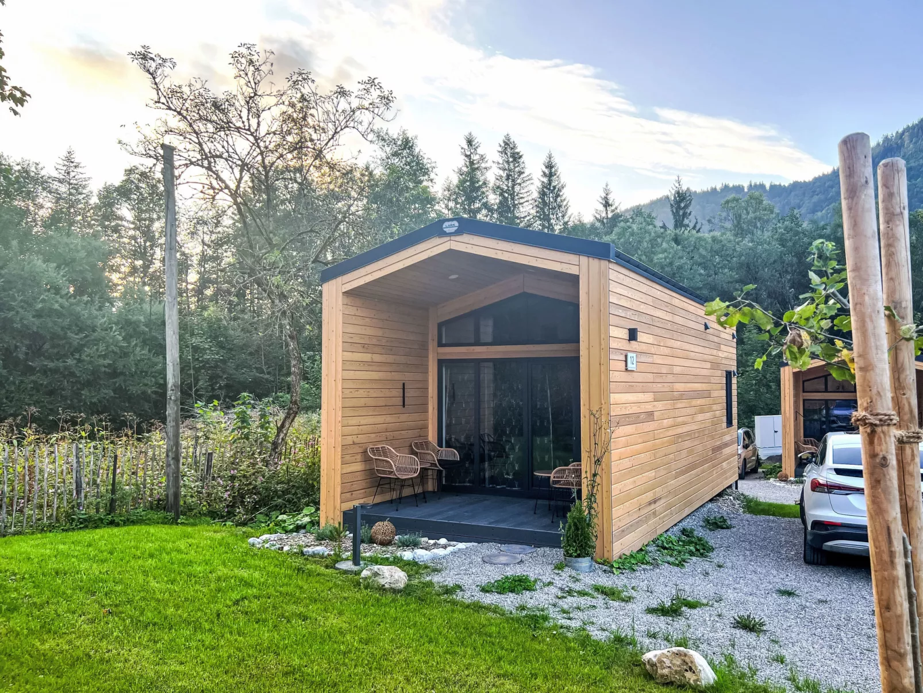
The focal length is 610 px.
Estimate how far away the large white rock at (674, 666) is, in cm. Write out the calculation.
Opposite edges: (643, 663), (711, 667)
Physical size: about 37.1 cm
Apparent size = sqrt((711 - 643)^2 + (667 - 663)^2) = 68 px
Distance = focal length * physical size / apparent size = 610 * 37.1 / 68 = 332.8 cm
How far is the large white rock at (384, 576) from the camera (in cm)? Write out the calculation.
Opposite edges: (360, 574), (407, 580)
Physical size: about 38.9 cm
Apparent size = sqrt((407 - 360)^2 + (580 - 574)^2) = 47 px
Distance = focal length * physical size / apparent size = 610 * 38.9 / 47 = 504.9 cm
